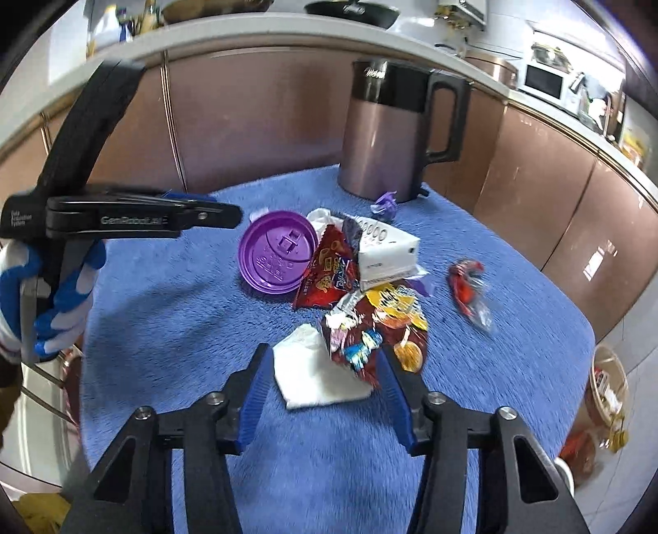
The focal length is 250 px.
Say which is nearer to the lens: point (332, 443) or point (271, 231). Answer: Point (332, 443).
Please tell me whether point (480, 203) or point (397, 243) is farther from the camera. Answer: Point (480, 203).
Work out how far point (274, 463) is from the camera's viewpoint. Measure in cm. Answer: 13.7 cm.
